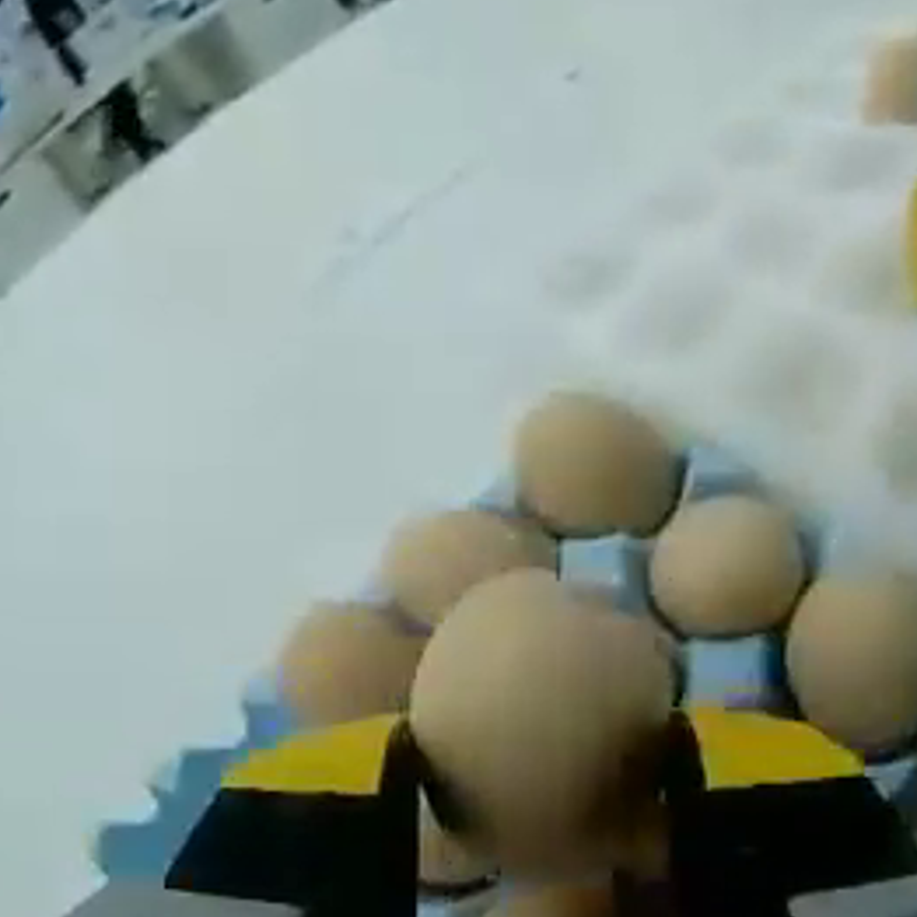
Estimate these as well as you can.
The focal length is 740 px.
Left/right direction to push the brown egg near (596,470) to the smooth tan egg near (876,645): right.
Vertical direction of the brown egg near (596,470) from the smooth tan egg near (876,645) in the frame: up
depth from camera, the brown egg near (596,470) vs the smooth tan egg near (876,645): farther
